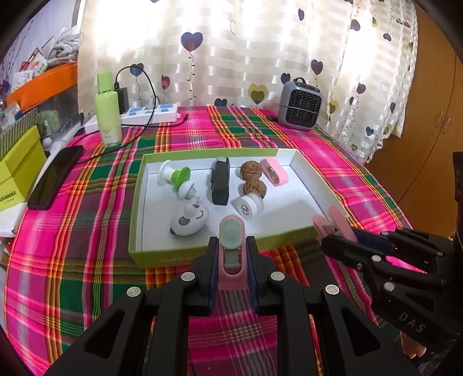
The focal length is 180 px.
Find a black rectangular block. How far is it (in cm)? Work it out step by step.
Position in the image: (220, 182)
Opposite edges: (209, 181), (229, 181)
Span in pixels = 229 - 209 = 20 px
True span ≈ 2.5 cm
Distance = focal length * true span / span in pixels = 180 * 2.5 / 20 = 22.5 cm
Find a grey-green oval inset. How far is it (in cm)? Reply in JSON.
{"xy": [231, 254], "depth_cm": 10.5}
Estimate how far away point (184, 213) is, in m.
0.176
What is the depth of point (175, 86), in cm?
44.2
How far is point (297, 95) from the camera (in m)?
0.375
